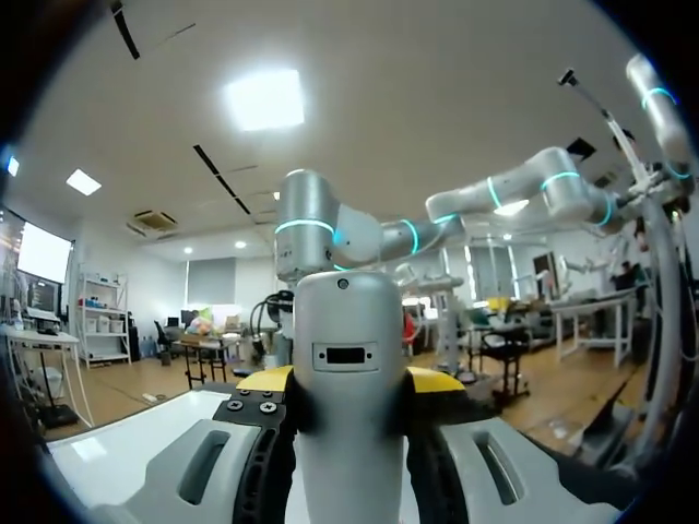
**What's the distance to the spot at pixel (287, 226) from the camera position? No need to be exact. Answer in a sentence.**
The depth of the spot at pixel (287, 226) is 35 cm.

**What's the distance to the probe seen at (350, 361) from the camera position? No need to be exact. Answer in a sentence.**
The depth of the probe seen at (350, 361) is 8 cm.

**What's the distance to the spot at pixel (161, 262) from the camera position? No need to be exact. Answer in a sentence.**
The depth of the spot at pixel (161, 262) is 403 cm.

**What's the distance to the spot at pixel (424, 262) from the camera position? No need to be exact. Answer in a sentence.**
The depth of the spot at pixel (424, 262) is 479 cm.

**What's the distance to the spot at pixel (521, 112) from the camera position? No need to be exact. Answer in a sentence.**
The depth of the spot at pixel (521, 112) is 146 cm.

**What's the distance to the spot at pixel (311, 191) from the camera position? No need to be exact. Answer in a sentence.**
The depth of the spot at pixel (311, 191) is 37 cm.

